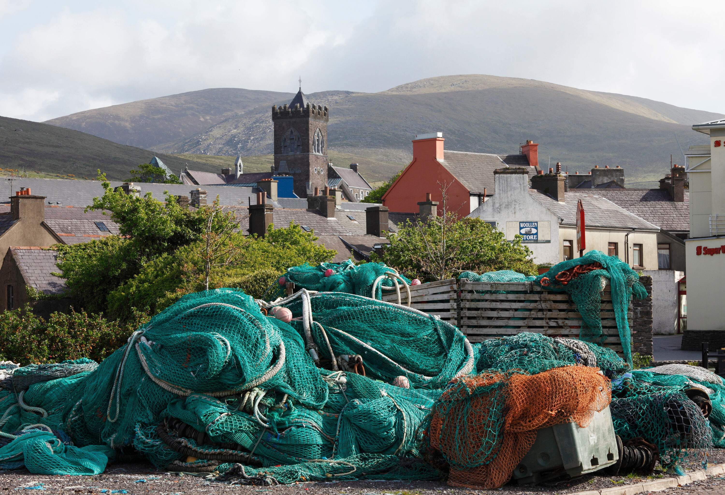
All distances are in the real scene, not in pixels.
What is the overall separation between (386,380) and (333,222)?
35205mm

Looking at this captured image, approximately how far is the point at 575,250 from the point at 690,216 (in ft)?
30.9

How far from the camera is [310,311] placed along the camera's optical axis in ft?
32.8

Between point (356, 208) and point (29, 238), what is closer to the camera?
point (29, 238)

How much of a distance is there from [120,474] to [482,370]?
4394mm

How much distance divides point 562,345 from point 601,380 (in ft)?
8.91

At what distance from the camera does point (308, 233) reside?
32281 millimetres

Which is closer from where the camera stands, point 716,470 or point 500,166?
point 716,470

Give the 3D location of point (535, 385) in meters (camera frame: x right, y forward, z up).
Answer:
(1.49, 6.86, -1.19)

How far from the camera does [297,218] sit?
1684 inches

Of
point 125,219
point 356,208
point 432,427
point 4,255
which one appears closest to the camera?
point 432,427

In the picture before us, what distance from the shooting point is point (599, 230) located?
37.0m

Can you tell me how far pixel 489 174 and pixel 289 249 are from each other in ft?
78.1

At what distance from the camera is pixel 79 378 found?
10.1 metres

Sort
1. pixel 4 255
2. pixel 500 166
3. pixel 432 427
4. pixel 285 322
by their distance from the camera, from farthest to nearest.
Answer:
pixel 500 166
pixel 4 255
pixel 285 322
pixel 432 427

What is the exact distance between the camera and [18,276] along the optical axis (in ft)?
99.6

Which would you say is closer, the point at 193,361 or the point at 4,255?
the point at 193,361

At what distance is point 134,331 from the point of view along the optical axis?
1428 centimetres

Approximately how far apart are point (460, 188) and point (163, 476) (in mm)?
38917

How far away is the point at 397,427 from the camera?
7.94 m

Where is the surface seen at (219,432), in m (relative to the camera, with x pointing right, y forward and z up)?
(-1.39, 7.74, -1.80)

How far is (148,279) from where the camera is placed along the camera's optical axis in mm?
24594

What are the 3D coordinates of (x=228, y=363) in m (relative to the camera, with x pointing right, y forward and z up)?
(-1.36, 8.09, -1.18)
